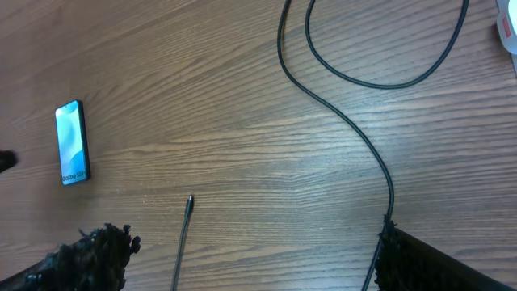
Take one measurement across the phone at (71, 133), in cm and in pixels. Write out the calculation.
Physical span ≈ 15.5 cm
Edges: (68, 103), (76, 181)
Span in pixels = sqrt((76 - 68)^2 + (181 - 103)^2) = 78 px
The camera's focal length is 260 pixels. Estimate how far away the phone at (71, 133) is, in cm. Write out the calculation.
Depth = focal length * physical span / span in pixels = 260 * 15.5 / 78 = 51.7 cm
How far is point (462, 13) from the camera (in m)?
0.275
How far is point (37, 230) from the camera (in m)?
0.549
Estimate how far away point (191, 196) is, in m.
0.397
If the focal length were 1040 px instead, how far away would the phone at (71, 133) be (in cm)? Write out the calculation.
Depth = focal length * physical span / span in pixels = 1040 * 15.5 / 78 = 206.7 cm
